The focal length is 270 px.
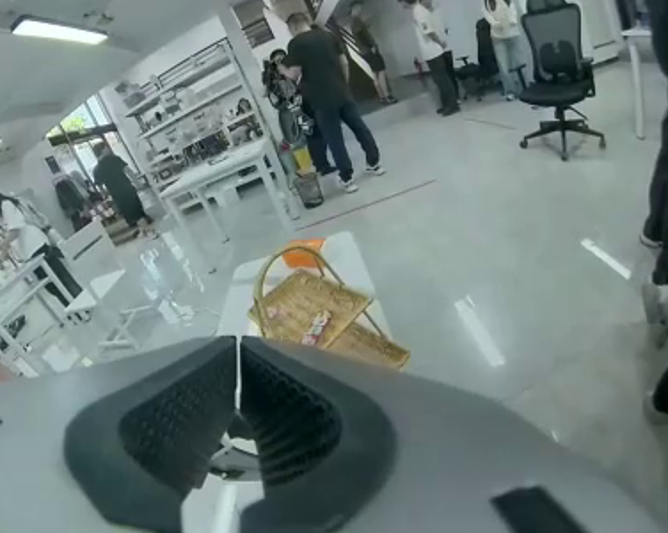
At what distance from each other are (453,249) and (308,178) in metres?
1.345

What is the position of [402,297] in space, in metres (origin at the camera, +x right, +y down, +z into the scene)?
(0.322, 0.148, 1.337)

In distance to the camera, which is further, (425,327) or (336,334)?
(425,327)

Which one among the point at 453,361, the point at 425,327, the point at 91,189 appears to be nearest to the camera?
the point at 453,361

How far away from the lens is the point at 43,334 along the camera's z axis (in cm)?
171.5

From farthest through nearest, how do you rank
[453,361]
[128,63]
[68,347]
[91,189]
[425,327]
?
[91,189] > [128,63] > [68,347] > [425,327] > [453,361]

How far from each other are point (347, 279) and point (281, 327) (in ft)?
1.270

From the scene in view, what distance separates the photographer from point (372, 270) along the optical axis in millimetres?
1536

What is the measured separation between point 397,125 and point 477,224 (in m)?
2.748

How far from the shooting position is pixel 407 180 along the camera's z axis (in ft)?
7.330

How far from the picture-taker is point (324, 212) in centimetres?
223.0

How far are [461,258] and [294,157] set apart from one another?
2.691 m

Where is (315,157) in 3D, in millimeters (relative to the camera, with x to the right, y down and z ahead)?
(-163, -1203, 2854)

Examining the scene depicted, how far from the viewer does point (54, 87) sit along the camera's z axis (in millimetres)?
1823

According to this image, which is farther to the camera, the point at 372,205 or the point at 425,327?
the point at 372,205

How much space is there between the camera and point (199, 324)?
1492 millimetres

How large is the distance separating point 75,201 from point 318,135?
4662 mm

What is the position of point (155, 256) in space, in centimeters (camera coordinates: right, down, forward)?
(-196.4, -4.2, 256.7)

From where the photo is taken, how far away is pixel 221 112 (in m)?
2.938

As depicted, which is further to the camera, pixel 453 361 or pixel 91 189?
pixel 91 189

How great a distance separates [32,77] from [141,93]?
1.567 meters

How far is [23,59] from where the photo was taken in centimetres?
98.4

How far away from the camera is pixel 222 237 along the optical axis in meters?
2.316
